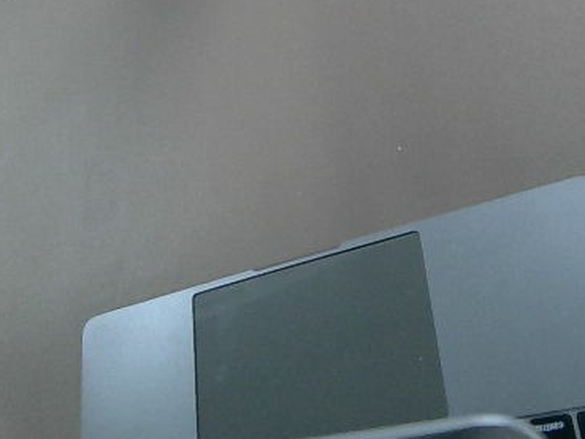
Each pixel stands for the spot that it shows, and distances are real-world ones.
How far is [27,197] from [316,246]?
0.790 feet

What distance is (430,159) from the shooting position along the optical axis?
1.165 ft

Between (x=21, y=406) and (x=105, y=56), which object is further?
(x=105, y=56)

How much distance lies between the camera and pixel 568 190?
12.01 inches

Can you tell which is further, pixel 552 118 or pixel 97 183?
pixel 97 183

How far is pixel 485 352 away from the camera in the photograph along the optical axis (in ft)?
1.02

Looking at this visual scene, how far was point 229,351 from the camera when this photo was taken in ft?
1.27

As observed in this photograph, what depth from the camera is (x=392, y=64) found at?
0.38 m

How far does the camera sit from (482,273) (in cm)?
31.8

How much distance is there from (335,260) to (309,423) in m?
0.08

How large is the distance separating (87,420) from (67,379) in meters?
0.04

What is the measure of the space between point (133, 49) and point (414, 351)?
0.29 m

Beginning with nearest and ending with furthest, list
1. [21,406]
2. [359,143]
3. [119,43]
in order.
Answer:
[359,143]
[21,406]
[119,43]

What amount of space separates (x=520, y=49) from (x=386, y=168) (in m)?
0.09

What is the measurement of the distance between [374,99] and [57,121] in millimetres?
251

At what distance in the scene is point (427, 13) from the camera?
37.5 centimetres

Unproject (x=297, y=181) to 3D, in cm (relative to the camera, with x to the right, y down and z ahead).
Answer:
(0.3, -2.1, 39.8)

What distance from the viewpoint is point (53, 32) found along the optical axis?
55.4 centimetres

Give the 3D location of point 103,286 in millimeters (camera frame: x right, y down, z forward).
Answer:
(-113, 40, 461)

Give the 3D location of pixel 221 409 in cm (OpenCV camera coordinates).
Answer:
(-3.5, 9.5, 38.0)

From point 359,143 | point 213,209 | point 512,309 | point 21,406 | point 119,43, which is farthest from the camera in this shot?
point 119,43

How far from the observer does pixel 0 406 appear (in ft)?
1.60

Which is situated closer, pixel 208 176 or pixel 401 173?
pixel 401 173
